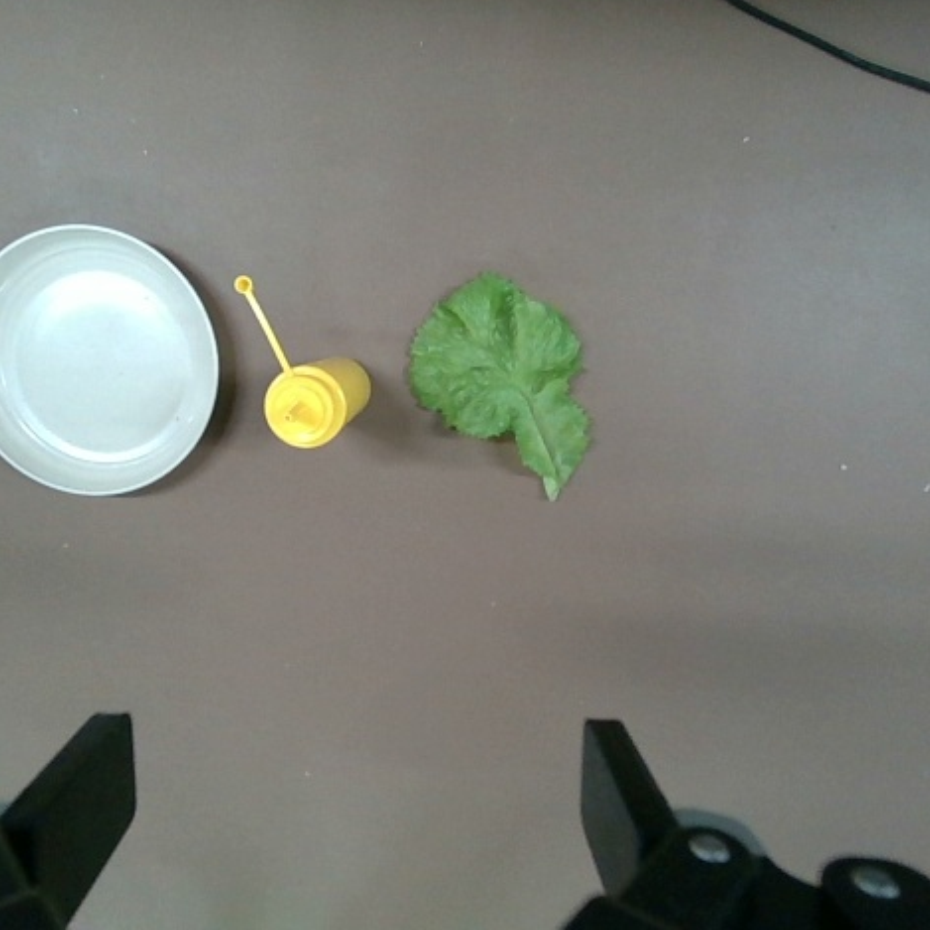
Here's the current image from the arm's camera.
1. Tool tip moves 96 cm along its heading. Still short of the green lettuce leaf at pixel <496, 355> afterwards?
no
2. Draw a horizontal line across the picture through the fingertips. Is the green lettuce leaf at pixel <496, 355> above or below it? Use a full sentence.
The green lettuce leaf at pixel <496, 355> appears above the fingertips in the picture.
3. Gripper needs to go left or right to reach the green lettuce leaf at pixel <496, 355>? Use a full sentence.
To bring the tool in line with the green lettuce leaf at pixel <496, 355>, nudge it right.
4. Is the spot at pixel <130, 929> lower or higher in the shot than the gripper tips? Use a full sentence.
In the shot, the spot at pixel <130, 929> appears lower than the gripper tips.
